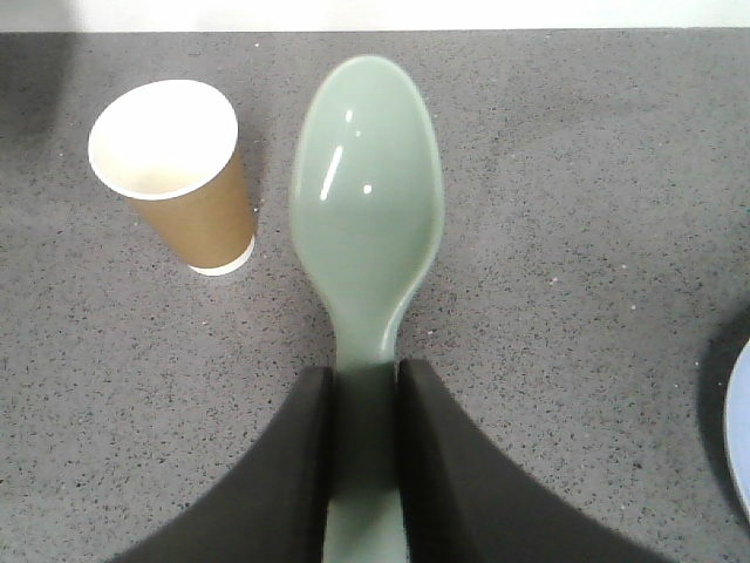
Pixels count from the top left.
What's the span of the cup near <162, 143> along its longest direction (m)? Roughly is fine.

It comes to about 0.13 metres.

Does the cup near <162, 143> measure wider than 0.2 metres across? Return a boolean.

False

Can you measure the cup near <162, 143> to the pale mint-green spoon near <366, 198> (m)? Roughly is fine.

Approximately 0.28 metres.

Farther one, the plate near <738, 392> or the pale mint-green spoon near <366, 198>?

The plate, I'd say.

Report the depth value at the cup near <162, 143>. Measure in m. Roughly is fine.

Approximately 0.39 metres.

